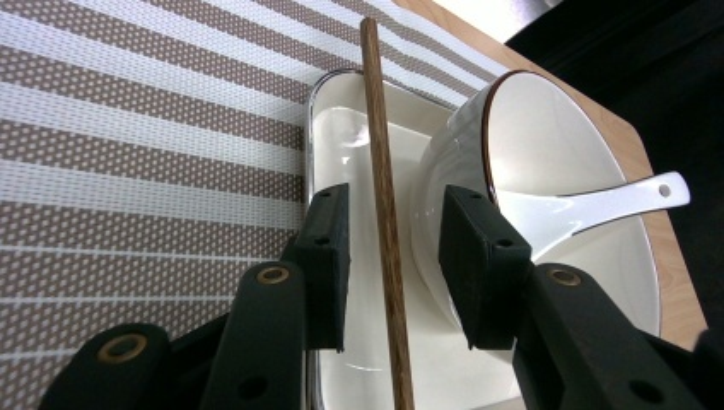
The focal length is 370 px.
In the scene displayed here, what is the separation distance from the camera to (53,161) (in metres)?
0.101

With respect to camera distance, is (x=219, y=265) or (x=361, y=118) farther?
(x=361, y=118)

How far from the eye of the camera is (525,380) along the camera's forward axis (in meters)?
0.072

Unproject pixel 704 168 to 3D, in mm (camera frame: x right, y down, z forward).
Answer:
(935, -102, 1005)

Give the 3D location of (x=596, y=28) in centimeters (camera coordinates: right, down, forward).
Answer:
(72.5, -54.8, 113.5)

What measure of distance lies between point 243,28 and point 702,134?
132.6cm

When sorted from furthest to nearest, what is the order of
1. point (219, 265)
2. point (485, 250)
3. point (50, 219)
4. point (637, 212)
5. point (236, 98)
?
point (637, 212) > point (236, 98) > point (219, 265) > point (50, 219) > point (485, 250)

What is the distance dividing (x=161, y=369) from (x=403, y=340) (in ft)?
0.268

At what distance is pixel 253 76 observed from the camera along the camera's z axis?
14.7 centimetres

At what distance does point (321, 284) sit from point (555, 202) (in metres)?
0.127

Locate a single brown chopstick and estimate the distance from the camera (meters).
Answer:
(381, 171), 0.142 meters

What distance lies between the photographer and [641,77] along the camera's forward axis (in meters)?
1.176

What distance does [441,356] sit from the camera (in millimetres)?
158

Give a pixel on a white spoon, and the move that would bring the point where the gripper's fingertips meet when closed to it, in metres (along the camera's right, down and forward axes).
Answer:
[598,200], offset (0.094, -0.010, 0.048)

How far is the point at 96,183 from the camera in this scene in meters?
0.105

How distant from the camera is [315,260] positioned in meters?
0.077

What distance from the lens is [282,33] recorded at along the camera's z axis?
16.3cm

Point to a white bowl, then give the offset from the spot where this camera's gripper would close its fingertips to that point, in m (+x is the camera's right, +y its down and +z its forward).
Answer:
[547, 135], offset (0.075, -0.039, 0.055)

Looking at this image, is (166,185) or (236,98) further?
(236,98)

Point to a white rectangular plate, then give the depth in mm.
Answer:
(337, 142), 160 mm

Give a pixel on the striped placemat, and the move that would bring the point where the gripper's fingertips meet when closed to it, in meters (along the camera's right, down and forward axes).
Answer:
(128, 171), offset (-0.080, -0.018, -0.002)

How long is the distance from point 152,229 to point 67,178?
0.025 m
